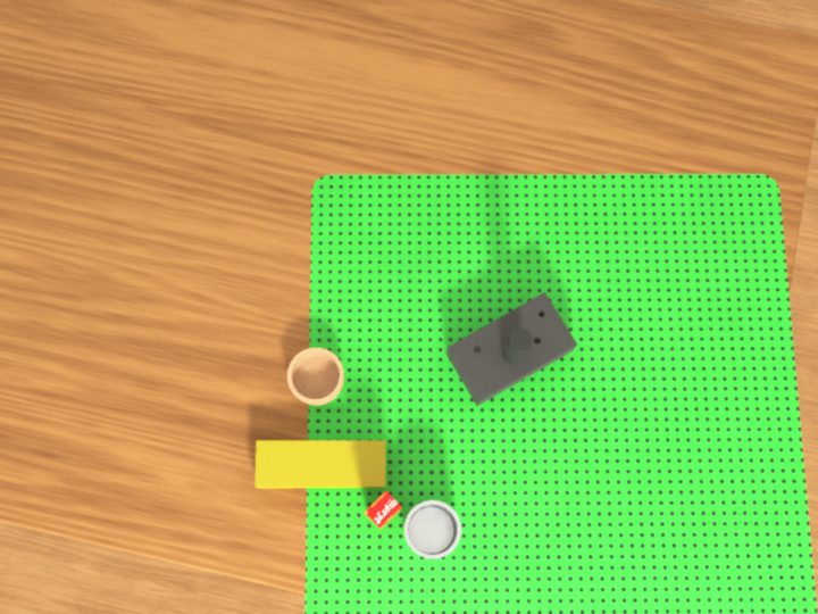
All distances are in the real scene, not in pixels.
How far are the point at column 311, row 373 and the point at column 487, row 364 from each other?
6.1 inches
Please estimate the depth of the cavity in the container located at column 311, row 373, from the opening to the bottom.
0.7 inches
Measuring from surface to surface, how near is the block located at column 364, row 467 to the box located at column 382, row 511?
0.2 inches
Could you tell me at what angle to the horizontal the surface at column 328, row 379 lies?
0°
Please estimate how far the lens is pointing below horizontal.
77°
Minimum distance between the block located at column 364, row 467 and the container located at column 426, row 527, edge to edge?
1.2 inches
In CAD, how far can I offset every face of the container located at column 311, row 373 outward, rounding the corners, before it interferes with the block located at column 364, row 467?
1.2 inches
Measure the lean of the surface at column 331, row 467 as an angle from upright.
90°
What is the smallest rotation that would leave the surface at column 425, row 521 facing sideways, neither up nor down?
90°
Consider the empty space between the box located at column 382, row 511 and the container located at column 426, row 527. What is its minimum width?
0.3 inches
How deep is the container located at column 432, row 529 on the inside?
1.7 inches
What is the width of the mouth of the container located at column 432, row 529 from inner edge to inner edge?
1.6 inches
